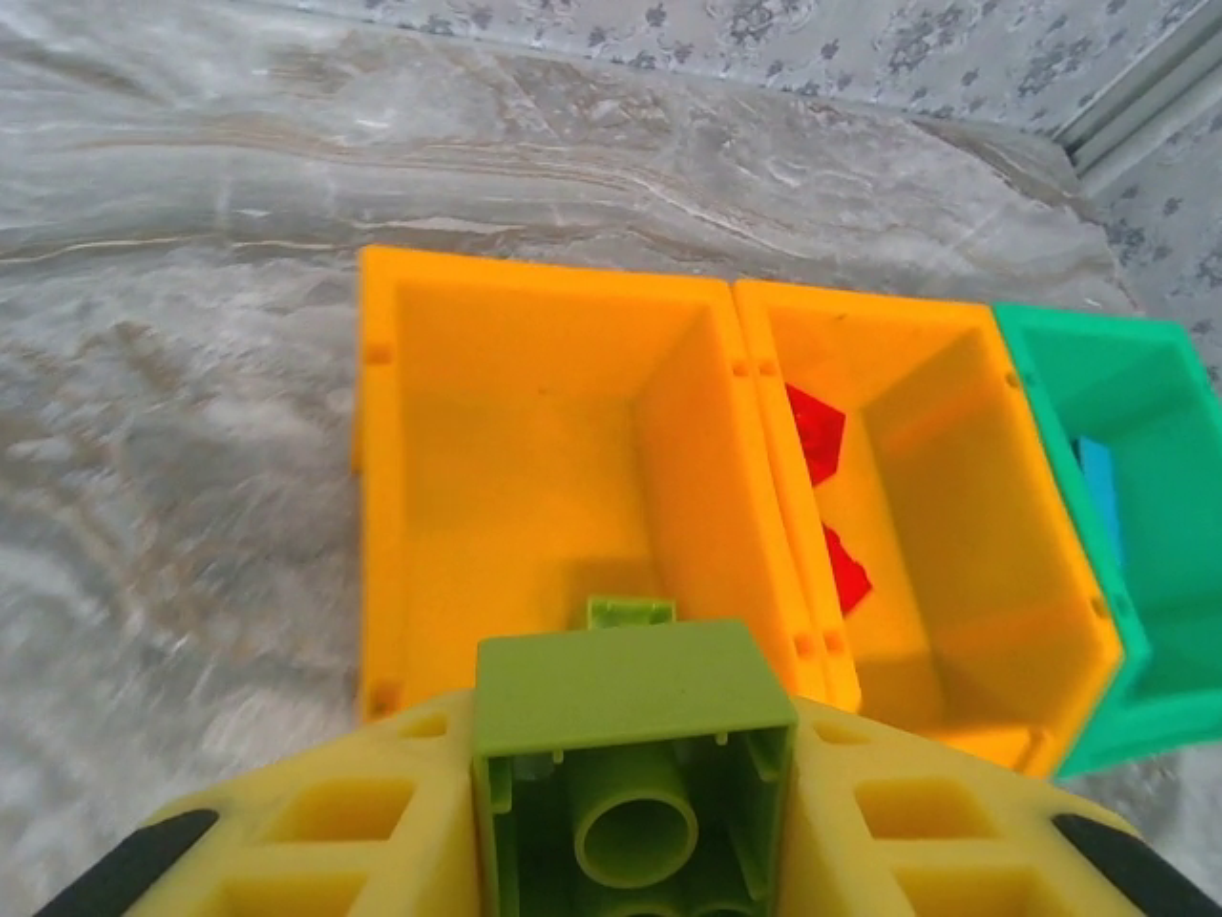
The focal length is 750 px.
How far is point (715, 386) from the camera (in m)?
0.244
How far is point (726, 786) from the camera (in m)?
0.084
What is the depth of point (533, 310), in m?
0.236
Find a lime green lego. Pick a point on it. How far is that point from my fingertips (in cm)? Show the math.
Where the fingertips would meet: pixel (630, 741), depth ≈ 9.3 cm
Lime green lego: pixel (634, 746), depth ≈ 8.1 cm
Ahead = object depth - fingertip depth = 8.1 - 9.3 = -1.2 cm
Right of the fingertips ≈ 0.0 cm
Down from the fingertips ≈ -0.4 cm
Total distance = √(ahead² + right² + down²) = √((-1.2)² + 0.0² + (-0.4)²) = 1.3 cm
